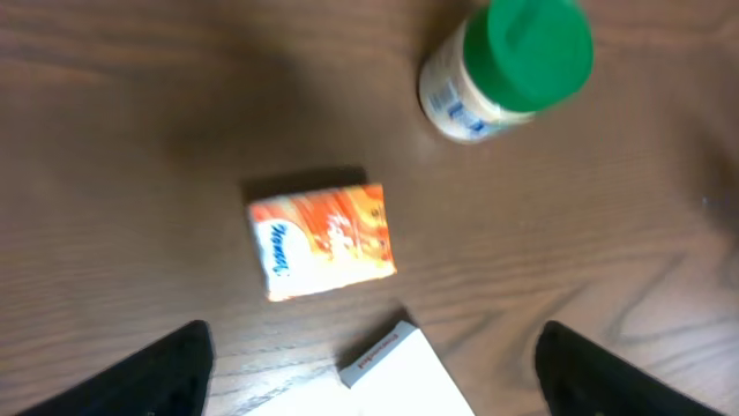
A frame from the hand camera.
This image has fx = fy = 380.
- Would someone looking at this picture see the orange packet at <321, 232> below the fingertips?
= no
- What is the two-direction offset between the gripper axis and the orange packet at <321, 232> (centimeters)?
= left 2.6 and down 2.6
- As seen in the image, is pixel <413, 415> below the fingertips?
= yes
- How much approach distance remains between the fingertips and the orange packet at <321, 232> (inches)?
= 3.9
